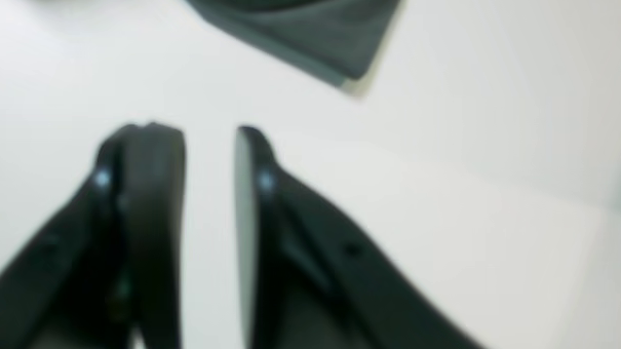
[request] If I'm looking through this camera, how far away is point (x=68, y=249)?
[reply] Its depth is about 0.078 m.
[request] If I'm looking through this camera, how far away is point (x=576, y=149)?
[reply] Its depth is about 0.363 m.
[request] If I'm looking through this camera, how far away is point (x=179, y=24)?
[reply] Its depth is about 0.265 m.
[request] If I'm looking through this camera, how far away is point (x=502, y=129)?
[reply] Its depth is about 0.341 m.
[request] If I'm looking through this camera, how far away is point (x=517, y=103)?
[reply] Its depth is about 0.349 m.
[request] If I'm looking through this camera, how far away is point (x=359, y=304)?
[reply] Its depth is about 0.074 m.
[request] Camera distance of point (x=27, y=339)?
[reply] It's roughly 0.061 m from the lens.
